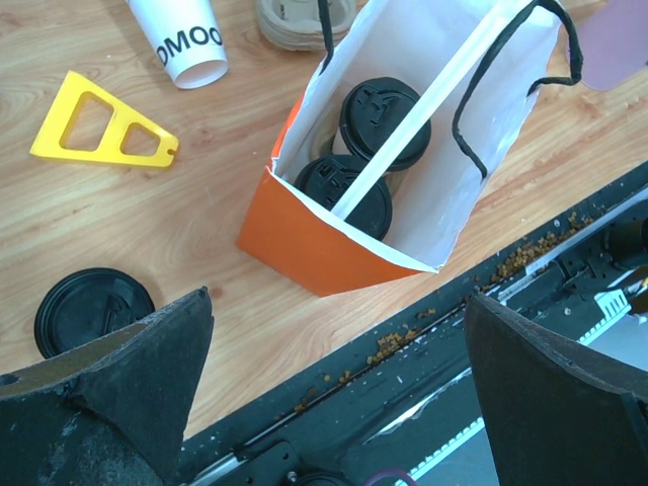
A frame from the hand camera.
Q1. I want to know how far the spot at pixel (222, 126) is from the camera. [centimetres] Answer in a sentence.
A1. The camera is 49.4cm from the spot at pixel (222, 126).

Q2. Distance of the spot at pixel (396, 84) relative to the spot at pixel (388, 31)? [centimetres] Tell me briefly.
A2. Close to 4.7cm.

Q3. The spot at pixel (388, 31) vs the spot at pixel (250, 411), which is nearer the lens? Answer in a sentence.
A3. The spot at pixel (388, 31) is nearer.

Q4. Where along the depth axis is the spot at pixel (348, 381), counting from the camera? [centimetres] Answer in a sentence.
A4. The camera is 48.4cm from the spot at pixel (348, 381).

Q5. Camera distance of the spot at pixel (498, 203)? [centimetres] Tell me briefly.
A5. 56.6cm from the camera.

